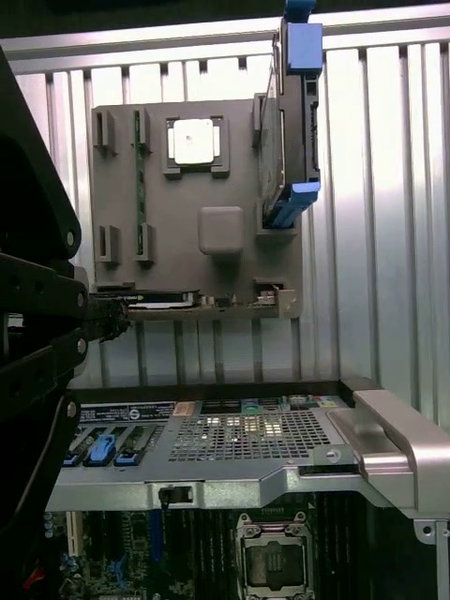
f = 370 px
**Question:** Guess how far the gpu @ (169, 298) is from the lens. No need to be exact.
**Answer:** 0.30 meters

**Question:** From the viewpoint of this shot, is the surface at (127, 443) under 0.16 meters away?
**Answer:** no

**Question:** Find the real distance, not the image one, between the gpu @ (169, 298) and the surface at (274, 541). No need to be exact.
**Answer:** 0.27 meters

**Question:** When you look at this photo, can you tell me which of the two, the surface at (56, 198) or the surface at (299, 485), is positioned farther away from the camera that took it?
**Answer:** the surface at (299, 485)

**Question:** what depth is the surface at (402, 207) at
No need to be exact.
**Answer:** 0.37 meters

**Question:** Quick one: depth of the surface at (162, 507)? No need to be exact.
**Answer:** 0.20 meters

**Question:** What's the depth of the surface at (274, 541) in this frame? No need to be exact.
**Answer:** 0.36 meters

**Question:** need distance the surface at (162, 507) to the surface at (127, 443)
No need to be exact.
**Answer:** 0.09 meters

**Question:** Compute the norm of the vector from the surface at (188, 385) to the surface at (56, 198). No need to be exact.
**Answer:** 0.30 meters

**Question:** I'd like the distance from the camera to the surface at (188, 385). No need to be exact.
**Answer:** 0.37 meters

